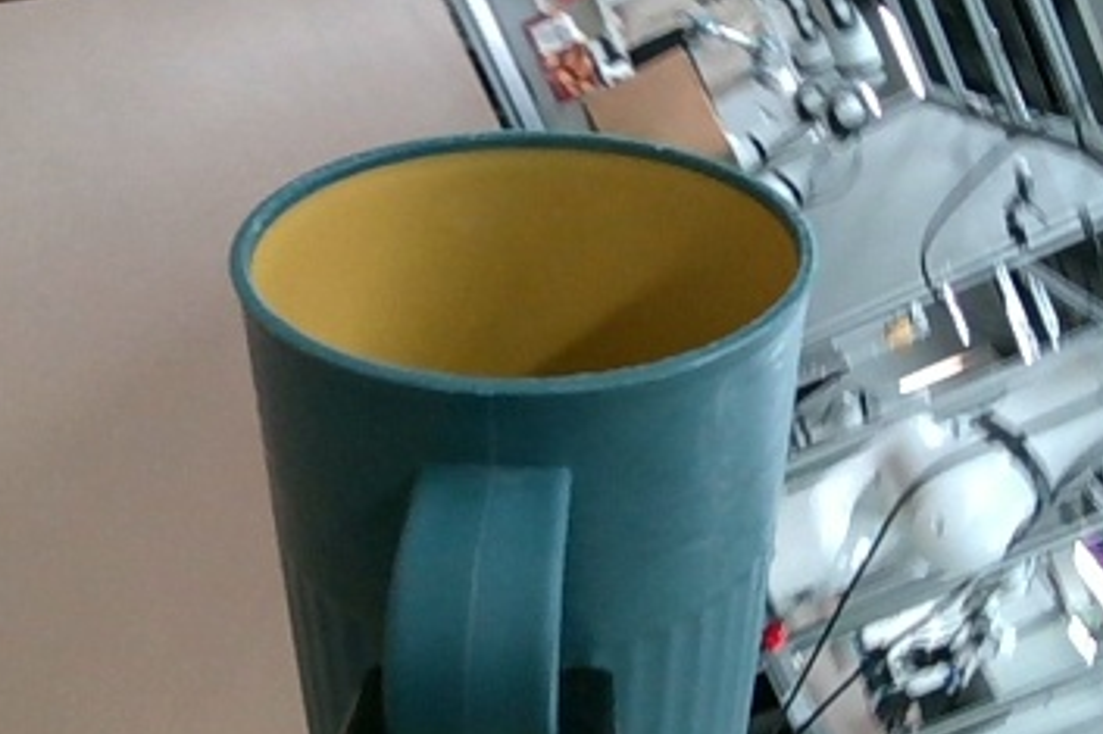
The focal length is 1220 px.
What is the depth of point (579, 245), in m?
0.205
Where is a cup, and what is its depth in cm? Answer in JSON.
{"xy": [526, 342], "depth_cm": 21.2}
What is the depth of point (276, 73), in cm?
92.7
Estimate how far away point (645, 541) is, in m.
0.148
